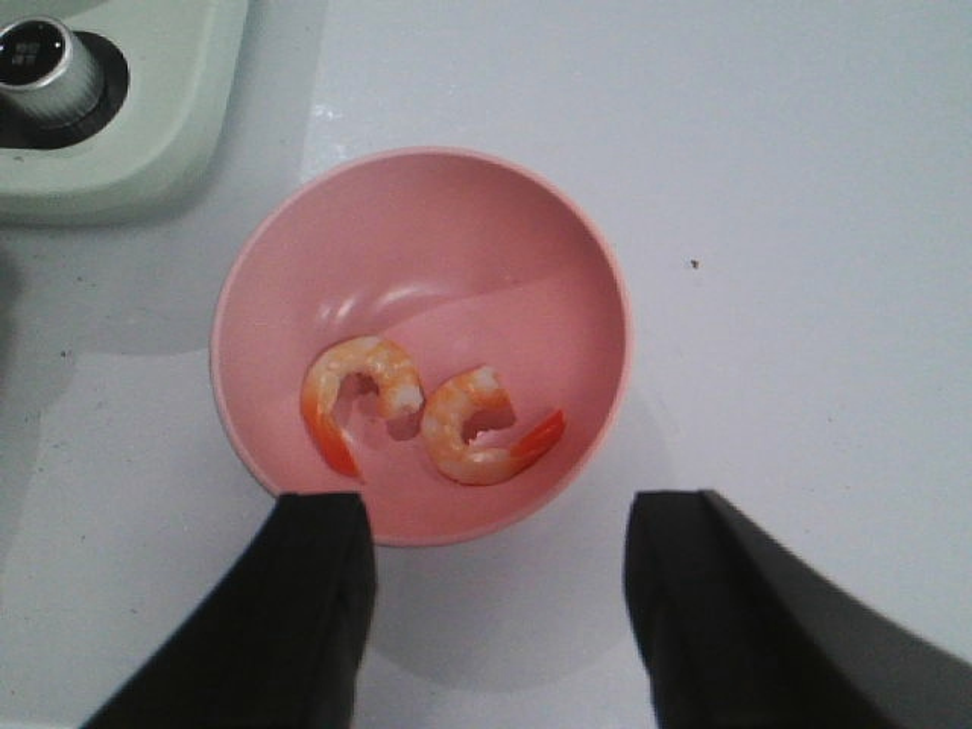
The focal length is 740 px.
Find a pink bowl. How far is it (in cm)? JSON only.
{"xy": [447, 251], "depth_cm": 28.4}
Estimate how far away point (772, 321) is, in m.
0.290
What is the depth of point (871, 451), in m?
0.271
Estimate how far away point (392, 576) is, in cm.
26.6
